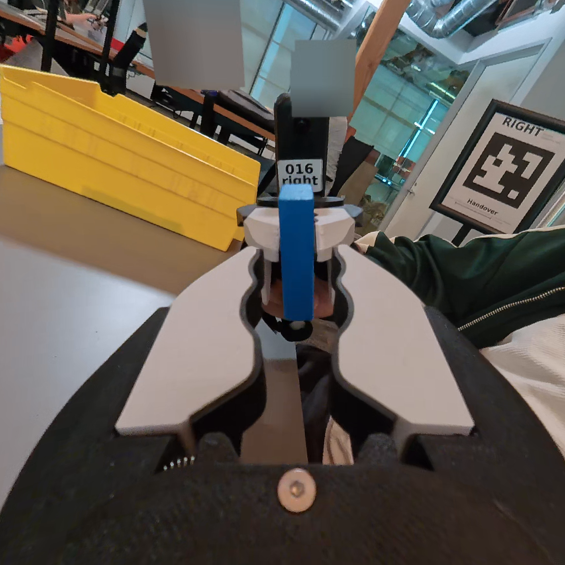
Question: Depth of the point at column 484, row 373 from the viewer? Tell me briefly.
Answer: Estimated at 7.1 centimeters.

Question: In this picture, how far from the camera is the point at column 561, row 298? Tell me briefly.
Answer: 30.5 centimeters or so.

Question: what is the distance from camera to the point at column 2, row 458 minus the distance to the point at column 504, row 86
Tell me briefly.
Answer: Something like -271.0 centimeters.

